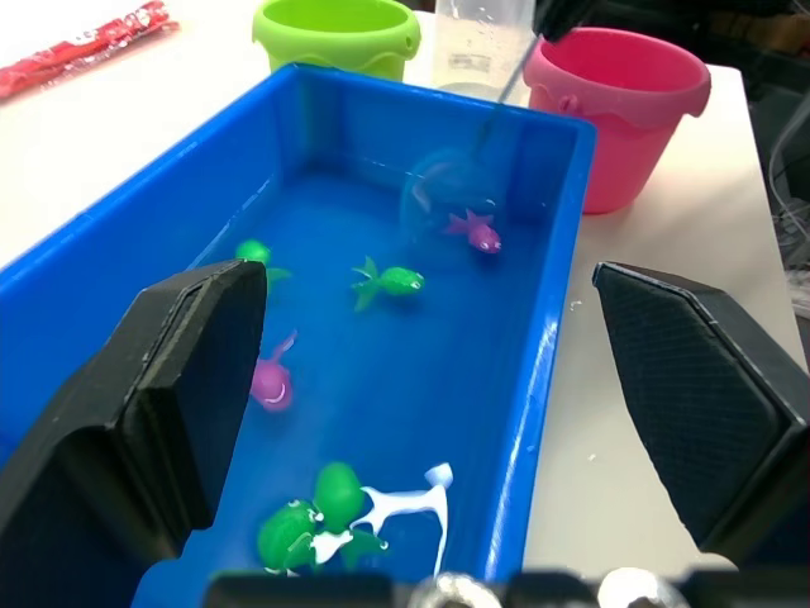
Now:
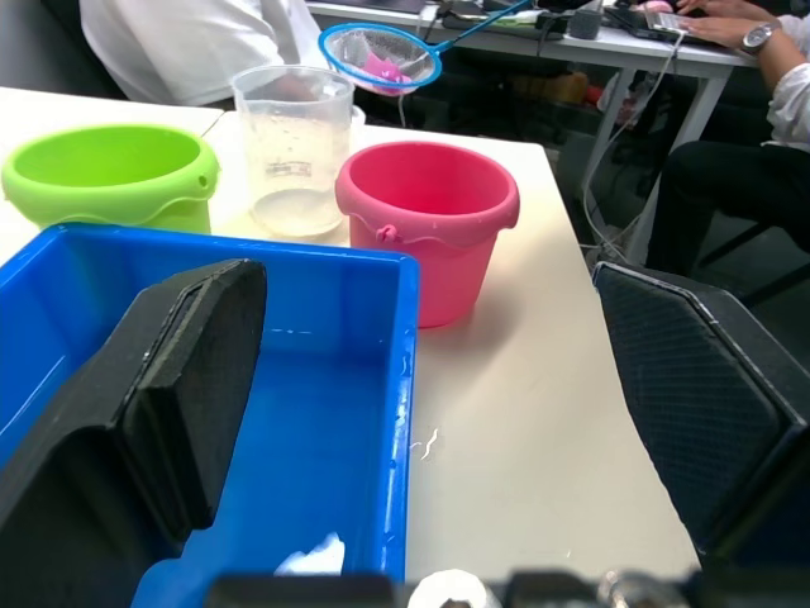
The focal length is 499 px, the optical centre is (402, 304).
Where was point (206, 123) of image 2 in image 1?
hidden
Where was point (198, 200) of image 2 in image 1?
[401, 58]
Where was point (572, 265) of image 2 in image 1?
[749, 186]
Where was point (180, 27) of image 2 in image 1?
out of view
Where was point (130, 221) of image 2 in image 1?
[347, 67]
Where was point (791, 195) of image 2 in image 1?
out of view
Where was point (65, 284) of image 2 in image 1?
[290, 114]
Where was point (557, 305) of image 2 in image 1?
[723, 219]
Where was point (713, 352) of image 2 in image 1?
on the gripper
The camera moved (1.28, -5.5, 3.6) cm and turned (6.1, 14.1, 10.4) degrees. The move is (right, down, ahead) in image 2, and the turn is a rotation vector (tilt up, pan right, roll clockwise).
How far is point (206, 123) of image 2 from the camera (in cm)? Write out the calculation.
Same point in image 1: hidden, so can't triangulate
Estimated depth ≈ 58.5 cm
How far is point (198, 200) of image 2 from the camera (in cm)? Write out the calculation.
Same point in image 1: (401, 58)
Lens distortion: small
Corrected for the turn = (401, 58) rotated by (-6.1, -14.1, -10.4) degrees = (239, 128)
Parallax in y = 128 - 200 = -72 px
Pixels from centre = 128 - 304 = -176 px
Depth = (focal length × move down - pixels from centre × move ahead) / parallax = (499 × (-5.5) - (-176) × 3.6) / (-72) = (-2744.5 - (-633.6)) / (-72) = -2110.9 / (-72) = 29.3 cm
